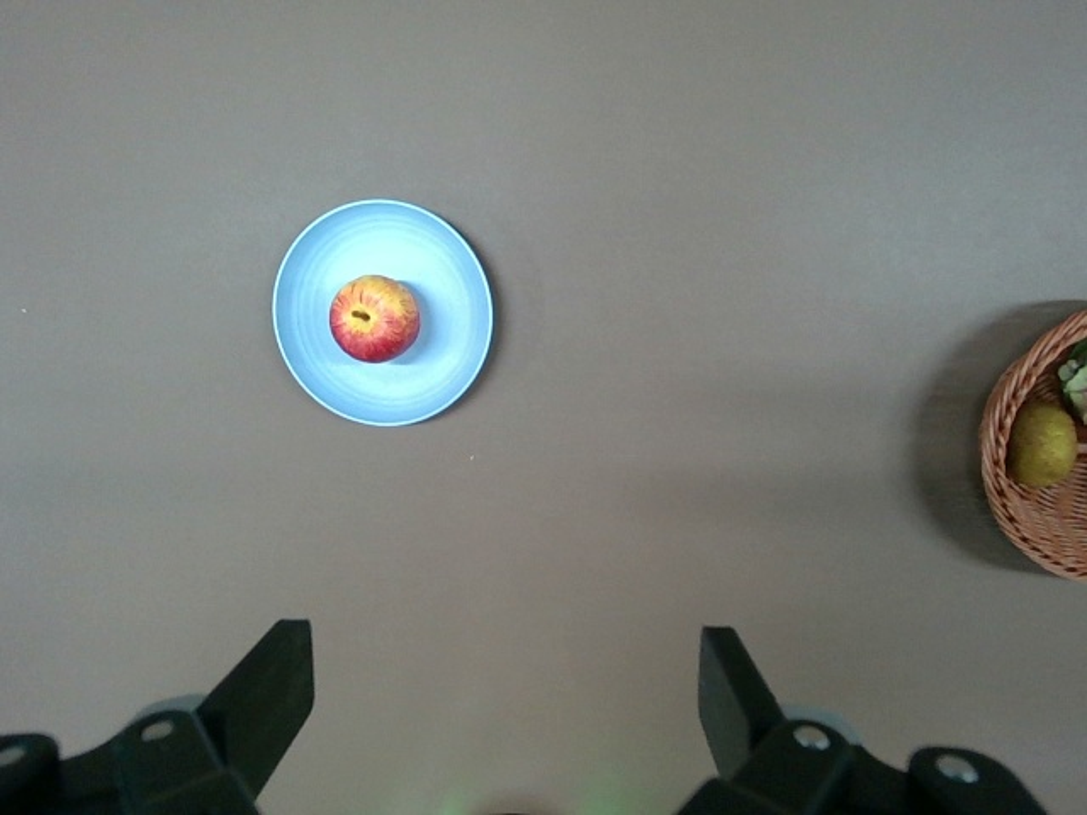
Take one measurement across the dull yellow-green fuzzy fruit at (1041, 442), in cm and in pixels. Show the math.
Actual size: about 6.7 cm
Edges: (1041, 403), (1041, 486)
Size in the image = 486 - 403 = 83 px
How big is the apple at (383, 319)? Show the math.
Actual size: about 7.2 cm
Edges: (330, 319), (418, 319)
Size in the image = 418 - 330 = 88 px
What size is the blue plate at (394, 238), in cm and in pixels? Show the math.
Actual size: about 19.8 cm
Edges: (382, 201), (382, 425)
Size in the image = 425 - 201 = 224 px
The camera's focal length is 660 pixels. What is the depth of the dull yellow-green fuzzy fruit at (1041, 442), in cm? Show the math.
Depth = focal length * actual size / size in the image = 660 * 6.7 / 83 = 53.3 cm
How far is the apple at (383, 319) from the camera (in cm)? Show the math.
Depth = focal length * actual size / size in the image = 660 * 7.2 / 88 = 54.0 cm
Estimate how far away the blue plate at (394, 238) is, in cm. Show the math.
Depth = focal length * actual size / size in the image = 660 * 19.8 / 224 = 58.3 cm
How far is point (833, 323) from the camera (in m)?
0.581
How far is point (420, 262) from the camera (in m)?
0.588
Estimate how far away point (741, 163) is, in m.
0.564
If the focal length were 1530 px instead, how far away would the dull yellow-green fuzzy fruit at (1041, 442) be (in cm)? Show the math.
Depth = focal length * actual size / size in the image = 1530 * 6.7 / 83 = 123.5 cm
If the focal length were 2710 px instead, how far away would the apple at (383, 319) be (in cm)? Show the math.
Depth = focal length * actual size / size in the image = 2710 * 7.2 / 88 = 221.7 cm
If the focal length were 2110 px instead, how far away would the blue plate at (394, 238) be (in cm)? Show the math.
Depth = focal length * actual size / size in the image = 2110 * 19.8 / 224 = 186.5 cm
